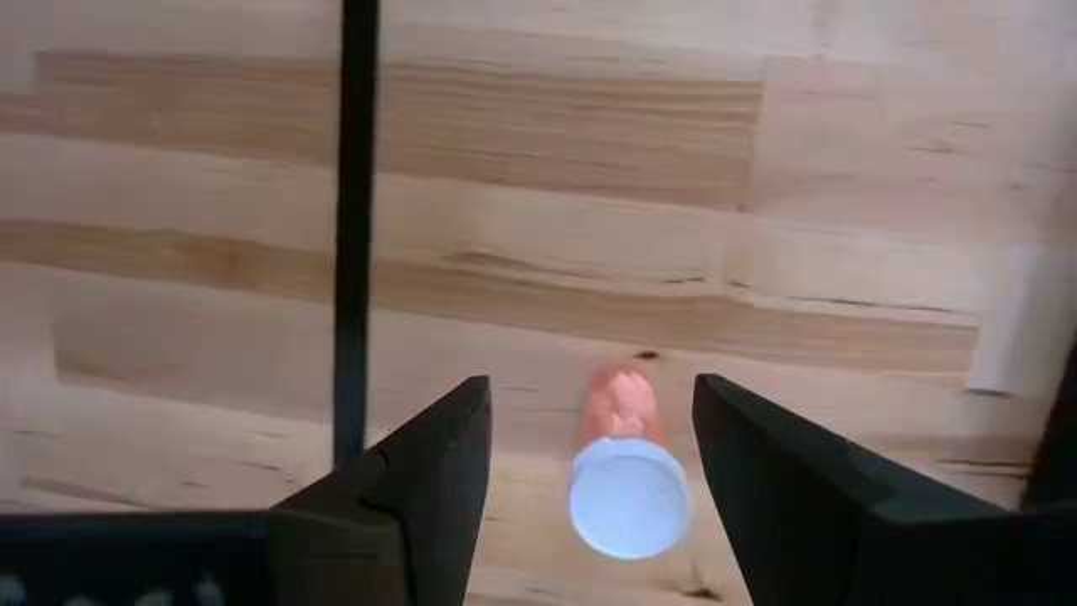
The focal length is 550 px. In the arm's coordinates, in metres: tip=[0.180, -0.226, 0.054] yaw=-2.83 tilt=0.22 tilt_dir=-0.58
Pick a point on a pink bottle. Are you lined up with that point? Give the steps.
Pink bottle: at (626, 463)
Spot straight below the gripper: (612, 324)
Gap right in the image ≈ 0.005 m
Gap up in the image ≈ -0.016 m
Image right, in the arm's axes = (cos(yaw), sin(yaw)) = (cos(-2.83), sin(-2.83)) = (-0.952, -0.307)
Image up, in the arm's axes = (-sin(yaw), cos(yaw)) = (0.307, -0.952)
Move = gap right × image right + gap up × image up = 0.005 × (-0.952, -0.307) + (-0.016) × (0.307, -0.952) = (-0.010, 0.014) m
Goal = tip + move = (0.180, -0.226) + (-0.010, 0.014) = (0.170, -0.212) m
Length of the move = √((-0.010)² + 0.014²) = 0.017 m
Lined up (within 0.02 m)? 0.017 < 0.02, so yes
